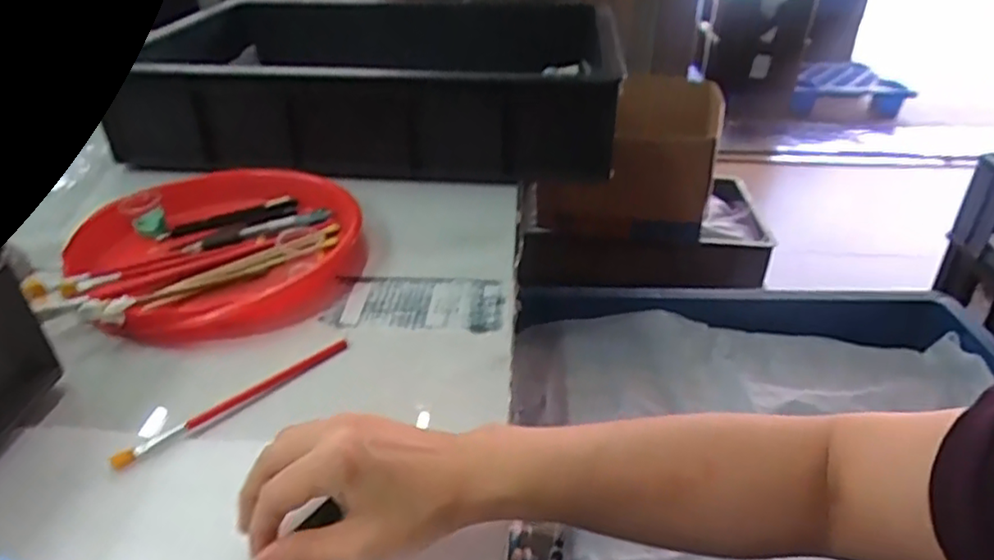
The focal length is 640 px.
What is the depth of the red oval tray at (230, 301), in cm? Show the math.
Opposite edges: (63, 272), (363, 222)
True size across the view: about 27.5 cm
Size in pixels = sqrt((363 - 63)^2 + (272 - 222)^2) = 304 px
Distance from the camera = focal length * true size / size in pixels = 640 * 27.5 / 304 = 57.9 cm
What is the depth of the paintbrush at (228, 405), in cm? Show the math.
Opposite edges: (110, 465), (348, 344)
True size across the view: about 18.1 cm
Size in pixels = sqrt((348 - 110)^2 + (465 - 344)^2) = 267 px
Distance from the camera = focal length * true size / size in pixels = 640 * 18.1 / 267 = 43.4 cm
